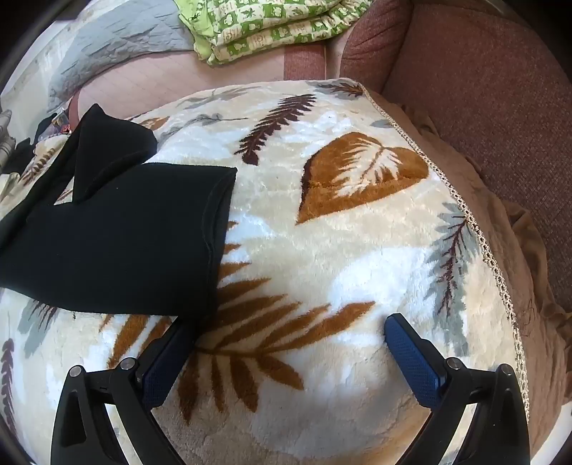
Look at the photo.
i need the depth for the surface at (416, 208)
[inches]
Close to 6.2 inches.
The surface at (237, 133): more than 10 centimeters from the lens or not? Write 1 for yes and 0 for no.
1
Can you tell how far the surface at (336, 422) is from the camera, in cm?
Maybe 7.8 centimeters.
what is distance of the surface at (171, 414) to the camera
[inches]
It's about 3.0 inches away.
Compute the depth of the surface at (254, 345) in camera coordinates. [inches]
Roughly 4.0 inches.
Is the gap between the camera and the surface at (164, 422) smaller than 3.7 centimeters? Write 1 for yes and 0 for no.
0
